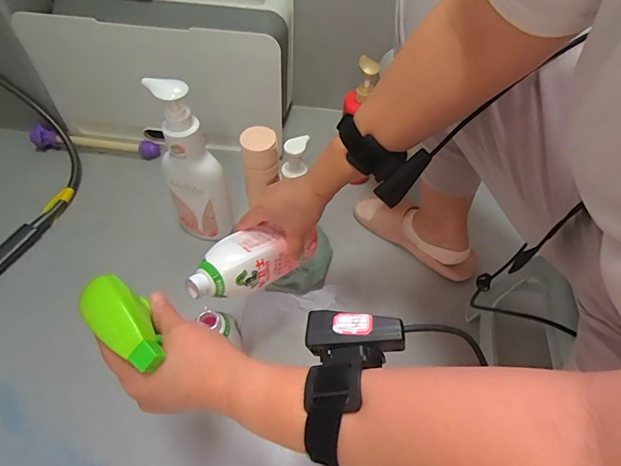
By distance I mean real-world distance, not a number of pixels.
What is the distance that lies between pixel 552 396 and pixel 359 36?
0.854 m

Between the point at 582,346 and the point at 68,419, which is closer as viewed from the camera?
the point at 582,346

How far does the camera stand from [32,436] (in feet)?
1.775

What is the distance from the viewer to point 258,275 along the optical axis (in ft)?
1.553

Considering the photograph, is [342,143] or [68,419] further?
[68,419]

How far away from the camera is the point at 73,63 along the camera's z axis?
76.6 centimetres

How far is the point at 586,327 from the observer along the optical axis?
13.56 inches

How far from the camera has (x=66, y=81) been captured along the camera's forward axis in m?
0.797

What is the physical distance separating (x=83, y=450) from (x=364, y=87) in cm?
70.0

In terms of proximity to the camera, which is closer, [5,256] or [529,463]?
[529,463]

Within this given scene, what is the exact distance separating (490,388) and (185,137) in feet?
1.643

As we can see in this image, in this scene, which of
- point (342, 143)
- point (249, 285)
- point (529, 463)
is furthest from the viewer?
point (249, 285)

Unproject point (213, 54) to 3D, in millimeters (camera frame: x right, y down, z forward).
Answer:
(-178, -326, 724)

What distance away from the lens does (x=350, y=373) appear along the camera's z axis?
0.237 metres

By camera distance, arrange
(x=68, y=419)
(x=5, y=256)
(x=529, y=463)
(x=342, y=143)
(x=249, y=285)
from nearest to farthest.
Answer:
(x=529, y=463), (x=342, y=143), (x=249, y=285), (x=68, y=419), (x=5, y=256)

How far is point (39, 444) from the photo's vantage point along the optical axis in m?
0.531

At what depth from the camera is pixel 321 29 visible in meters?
0.878

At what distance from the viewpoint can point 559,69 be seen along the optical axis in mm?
367

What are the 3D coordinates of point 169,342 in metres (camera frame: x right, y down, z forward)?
(-0.101, 0.078, 0.283)

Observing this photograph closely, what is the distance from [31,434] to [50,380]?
80mm

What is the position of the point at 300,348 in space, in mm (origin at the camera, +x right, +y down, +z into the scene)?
(-17, 191, 654)

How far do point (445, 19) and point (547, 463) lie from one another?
31.8cm

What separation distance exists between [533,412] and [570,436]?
0.056 ft
